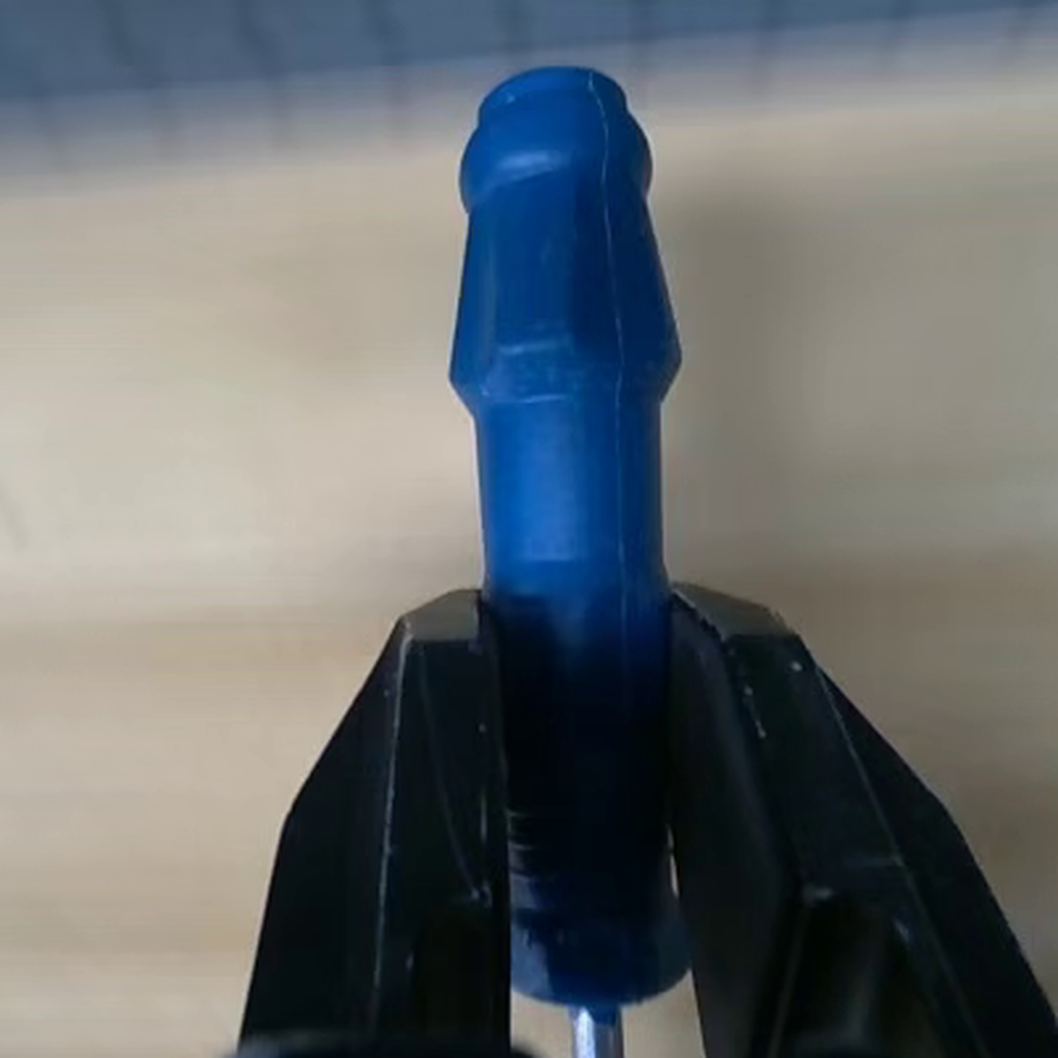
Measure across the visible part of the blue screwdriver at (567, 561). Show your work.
Physical size: about 8.6 cm
Edge pixels: (563, 69), (571, 1003)
Apparent size = sqrt((571 - 563)^2 + (1003 - 69)^2) = 934 px
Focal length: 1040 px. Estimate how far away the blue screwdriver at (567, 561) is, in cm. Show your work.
Distance from the camera = focal length * physical size / apparent size = 1040 * 8.6 / 934 = 9.6 cm
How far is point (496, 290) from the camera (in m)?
0.095
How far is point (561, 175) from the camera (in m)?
0.095
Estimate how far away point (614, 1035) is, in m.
0.097
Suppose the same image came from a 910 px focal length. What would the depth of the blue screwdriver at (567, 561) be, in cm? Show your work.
Distance from the camera = focal length * physical size / apparent size = 910 * 8.6 / 934 = 8.4 cm
